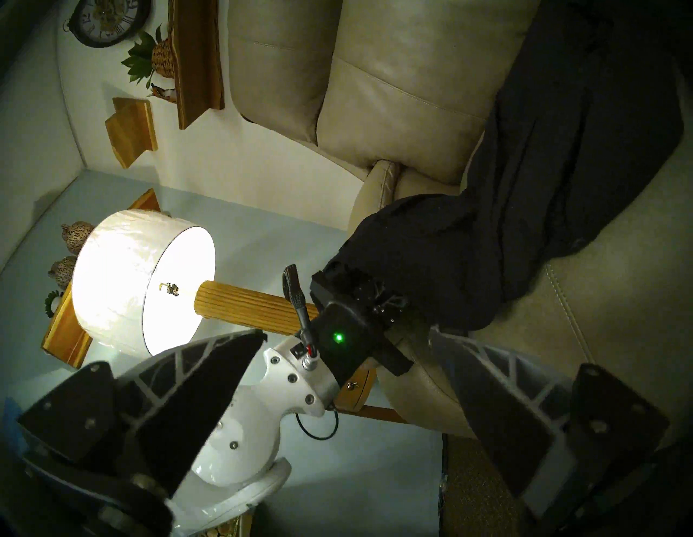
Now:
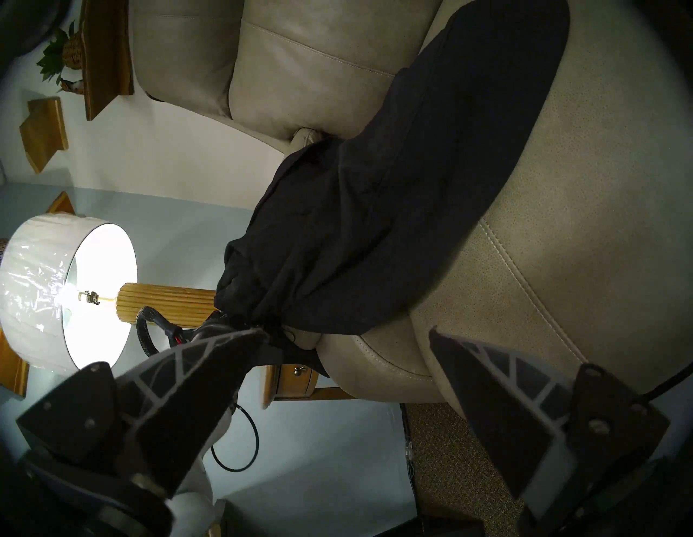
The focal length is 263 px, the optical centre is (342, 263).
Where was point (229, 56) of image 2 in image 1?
[320, 89]
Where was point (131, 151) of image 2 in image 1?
[219, 161]
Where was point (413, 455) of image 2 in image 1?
[447, 488]
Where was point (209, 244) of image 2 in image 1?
[280, 252]
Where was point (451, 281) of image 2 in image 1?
[516, 329]
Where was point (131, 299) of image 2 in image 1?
[209, 295]
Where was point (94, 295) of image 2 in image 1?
[175, 287]
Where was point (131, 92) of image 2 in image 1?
[222, 107]
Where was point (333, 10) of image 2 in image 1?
[422, 54]
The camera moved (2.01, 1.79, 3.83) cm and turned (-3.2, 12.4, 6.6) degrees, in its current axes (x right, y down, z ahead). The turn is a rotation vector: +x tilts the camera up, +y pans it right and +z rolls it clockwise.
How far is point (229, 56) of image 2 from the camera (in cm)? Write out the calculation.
In image 1: (320, 89)
Lens distortion: too large to triangulate
Estimated depth ~ 50.3 cm
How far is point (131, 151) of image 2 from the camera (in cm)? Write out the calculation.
In image 1: (219, 161)
Lens distortion: too large to triangulate
Estimated depth ~ 113.9 cm
